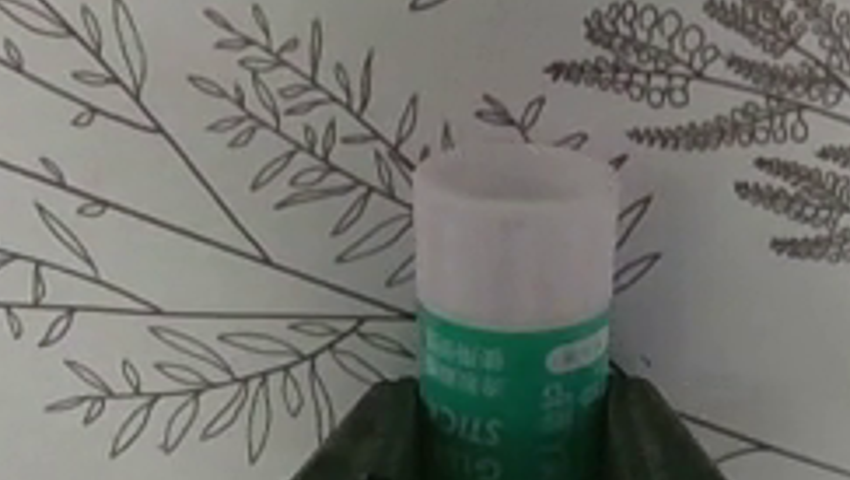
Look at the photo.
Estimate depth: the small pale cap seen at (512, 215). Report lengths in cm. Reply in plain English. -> From the viewpoint of this photo, the small pale cap seen at (512, 215) is 12.5 centimetres away.
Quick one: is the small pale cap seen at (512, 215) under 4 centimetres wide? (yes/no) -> yes
